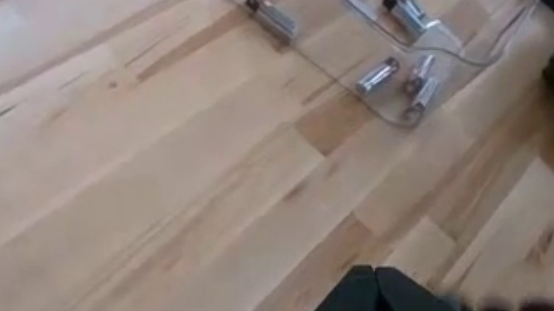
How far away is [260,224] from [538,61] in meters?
0.37

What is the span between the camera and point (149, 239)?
0.36 metres

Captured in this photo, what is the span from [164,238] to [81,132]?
9.5 cm

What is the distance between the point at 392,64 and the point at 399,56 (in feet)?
0.05

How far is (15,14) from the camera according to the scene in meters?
0.42

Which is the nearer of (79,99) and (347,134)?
(79,99)

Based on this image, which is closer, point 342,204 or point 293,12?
point 342,204

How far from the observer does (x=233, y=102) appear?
0.44 metres

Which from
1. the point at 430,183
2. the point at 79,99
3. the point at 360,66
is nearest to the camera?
the point at 79,99

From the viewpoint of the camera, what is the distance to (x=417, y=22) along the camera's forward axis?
53.0 centimetres

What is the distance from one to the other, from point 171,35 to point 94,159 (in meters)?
0.13

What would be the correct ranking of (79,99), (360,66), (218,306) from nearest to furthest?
(218,306), (79,99), (360,66)

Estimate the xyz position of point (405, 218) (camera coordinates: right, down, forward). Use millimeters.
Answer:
(103, 50, 424)

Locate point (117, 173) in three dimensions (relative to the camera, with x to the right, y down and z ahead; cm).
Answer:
(-10.7, 1.3, 38.3)

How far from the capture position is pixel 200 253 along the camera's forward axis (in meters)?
0.37

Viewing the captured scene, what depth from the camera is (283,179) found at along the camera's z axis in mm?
414

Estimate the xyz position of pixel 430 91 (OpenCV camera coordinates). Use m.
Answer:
(0.144, -0.060, 0.499)

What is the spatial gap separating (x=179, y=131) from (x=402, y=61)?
0.22 meters

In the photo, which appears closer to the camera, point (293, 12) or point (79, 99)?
point (79, 99)

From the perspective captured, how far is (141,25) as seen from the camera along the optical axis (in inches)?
17.65

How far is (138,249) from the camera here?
360mm

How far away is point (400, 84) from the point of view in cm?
49.3

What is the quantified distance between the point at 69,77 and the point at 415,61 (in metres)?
0.30
